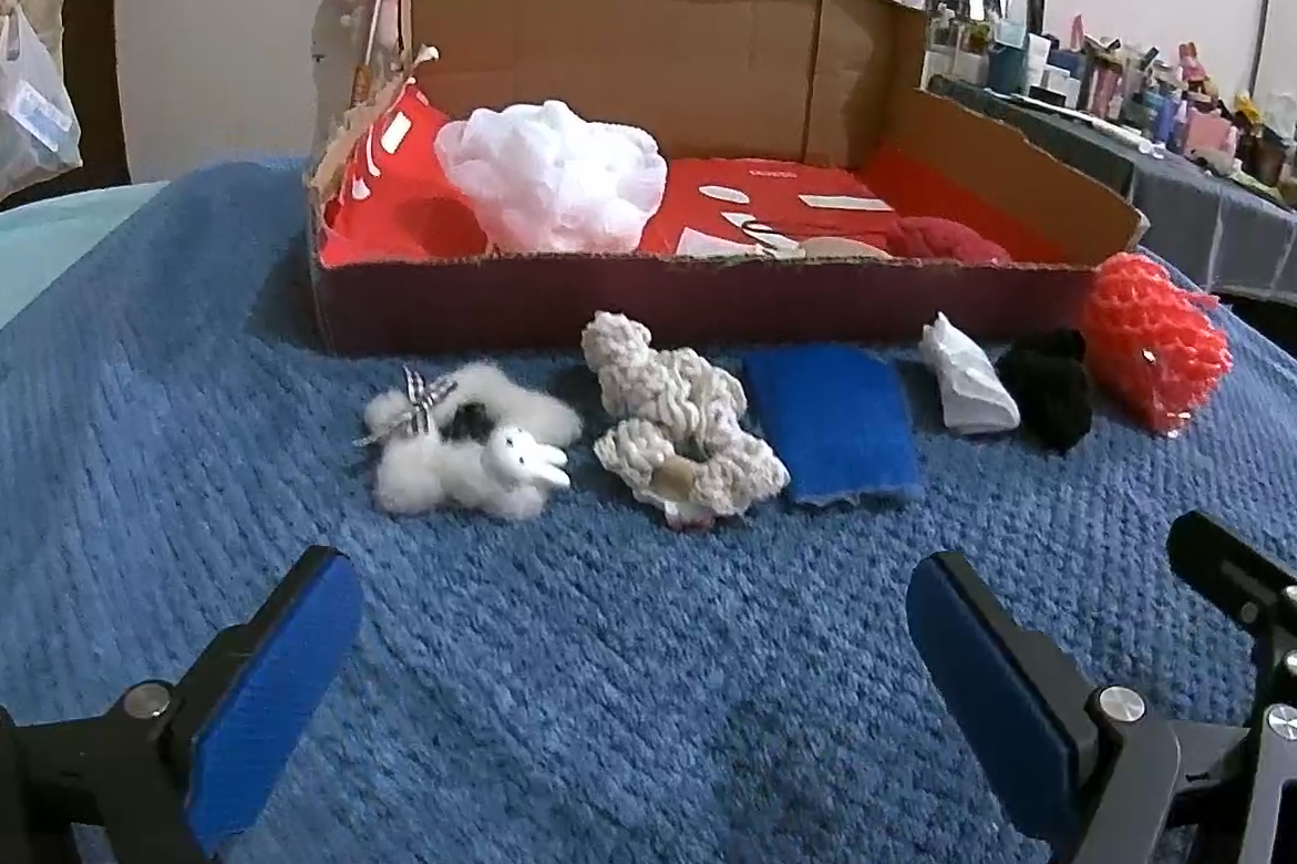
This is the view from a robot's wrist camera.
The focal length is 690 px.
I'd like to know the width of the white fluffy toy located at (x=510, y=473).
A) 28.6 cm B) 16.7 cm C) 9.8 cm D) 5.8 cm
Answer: D)
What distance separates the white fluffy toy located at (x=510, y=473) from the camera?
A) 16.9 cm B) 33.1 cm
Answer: A)
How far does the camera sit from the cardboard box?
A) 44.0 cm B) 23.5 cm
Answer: A)
